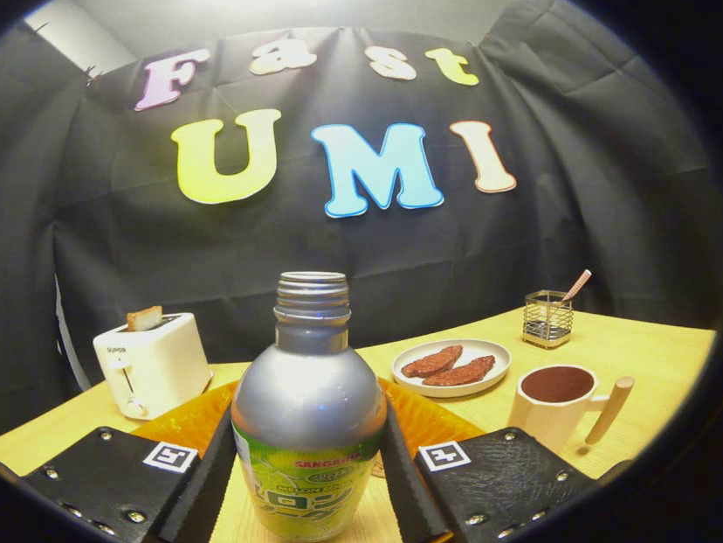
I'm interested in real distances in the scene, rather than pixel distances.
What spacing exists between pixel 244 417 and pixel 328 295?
6.3 centimetres

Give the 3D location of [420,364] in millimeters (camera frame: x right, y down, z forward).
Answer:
(106, 180, 462)

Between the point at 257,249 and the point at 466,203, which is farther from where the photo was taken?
the point at 466,203

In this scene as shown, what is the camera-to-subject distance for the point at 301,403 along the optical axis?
87mm

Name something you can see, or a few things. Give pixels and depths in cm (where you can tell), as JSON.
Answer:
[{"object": "orange coaster", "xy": [378, 469]}, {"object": "toaster", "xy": [152, 365], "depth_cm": 28.2}, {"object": "bottle", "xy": [306, 405], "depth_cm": 8.7}, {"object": "cup", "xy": [561, 410]}, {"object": "plate", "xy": [453, 368]}, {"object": "wire holder", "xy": [547, 318]}]

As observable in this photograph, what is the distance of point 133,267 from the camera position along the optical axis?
558 millimetres

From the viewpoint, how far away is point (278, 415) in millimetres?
85

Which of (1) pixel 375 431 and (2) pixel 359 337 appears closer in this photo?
(1) pixel 375 431

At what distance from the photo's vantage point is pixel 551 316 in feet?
1.507

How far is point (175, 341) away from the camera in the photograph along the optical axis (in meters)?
0.350

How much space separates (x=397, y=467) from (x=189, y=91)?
1025 millimetres

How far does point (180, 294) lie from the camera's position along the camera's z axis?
1.946 ft

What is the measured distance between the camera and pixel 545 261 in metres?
0.849

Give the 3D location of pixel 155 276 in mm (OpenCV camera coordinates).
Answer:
(-503, 17, 576)

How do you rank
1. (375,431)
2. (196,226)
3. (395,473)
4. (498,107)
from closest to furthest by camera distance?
(395,473), (375,431), (196,226), (498,107)

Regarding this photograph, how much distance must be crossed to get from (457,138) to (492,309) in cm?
59.9

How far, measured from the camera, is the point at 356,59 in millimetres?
717

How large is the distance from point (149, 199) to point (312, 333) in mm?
731
